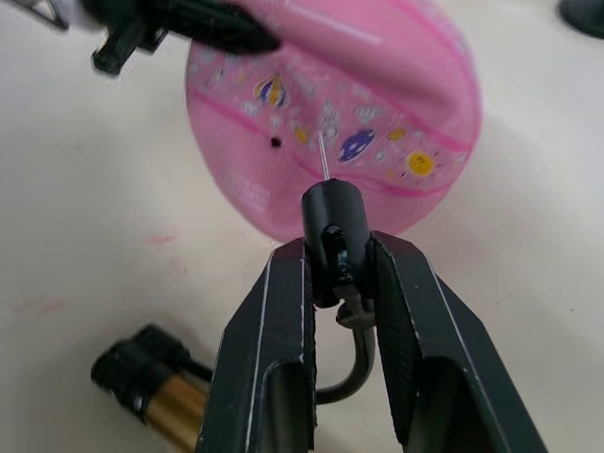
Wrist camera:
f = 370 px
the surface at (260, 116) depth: 23.9 cm
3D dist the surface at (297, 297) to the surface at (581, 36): 52.6 cm
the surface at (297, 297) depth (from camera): 7.0 cm
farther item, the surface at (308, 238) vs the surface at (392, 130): the surface at (392, 130)
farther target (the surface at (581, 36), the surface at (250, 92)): the surface at (581, 36)
